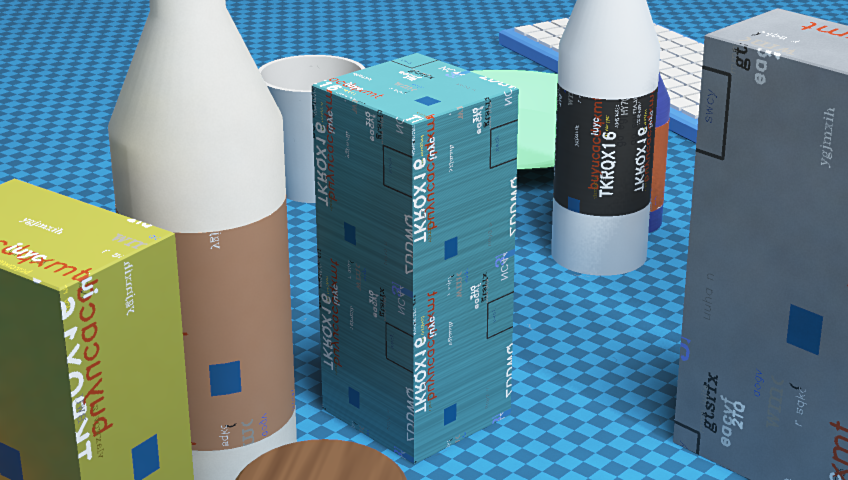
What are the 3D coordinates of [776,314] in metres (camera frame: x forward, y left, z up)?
(0.722, -0.162, -0.034)

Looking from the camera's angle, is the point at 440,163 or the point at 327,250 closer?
the point at 440,163

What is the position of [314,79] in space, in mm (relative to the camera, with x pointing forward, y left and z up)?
(1087, 76, 111)

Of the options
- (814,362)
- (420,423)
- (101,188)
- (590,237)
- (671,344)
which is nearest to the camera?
(814,362)

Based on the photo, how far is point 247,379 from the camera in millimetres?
708

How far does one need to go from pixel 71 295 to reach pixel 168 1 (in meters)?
0.139

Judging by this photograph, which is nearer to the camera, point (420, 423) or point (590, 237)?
point (420, 423)

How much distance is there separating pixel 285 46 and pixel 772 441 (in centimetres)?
72.9

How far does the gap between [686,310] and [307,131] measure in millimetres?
357

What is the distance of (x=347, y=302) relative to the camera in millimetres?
778

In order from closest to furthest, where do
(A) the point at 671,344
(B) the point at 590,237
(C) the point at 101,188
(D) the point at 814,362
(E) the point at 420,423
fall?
1. (D) the point at 814,362
2. (E) the point at 420,423
3. (A) the point at 671,344
4. (B) the point at 590,237
5. (C) the point at 101,188

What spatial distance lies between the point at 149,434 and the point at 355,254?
0.161 metres

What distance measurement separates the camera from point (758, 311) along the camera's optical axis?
2.392ft

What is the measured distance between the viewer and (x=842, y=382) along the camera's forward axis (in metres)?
0.706

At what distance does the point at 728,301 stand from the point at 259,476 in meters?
0.274

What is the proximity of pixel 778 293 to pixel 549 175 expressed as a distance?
1.320 ft

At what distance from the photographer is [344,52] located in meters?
1.349

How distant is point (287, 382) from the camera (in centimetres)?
73.3

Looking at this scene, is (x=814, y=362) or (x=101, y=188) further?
(x=101, y=188)

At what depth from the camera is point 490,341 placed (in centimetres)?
78.8

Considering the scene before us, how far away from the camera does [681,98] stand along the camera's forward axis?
47.13 inches

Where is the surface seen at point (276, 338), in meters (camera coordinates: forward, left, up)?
(0.714, 0.067, -0.045)

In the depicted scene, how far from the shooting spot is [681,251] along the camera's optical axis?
996 mm
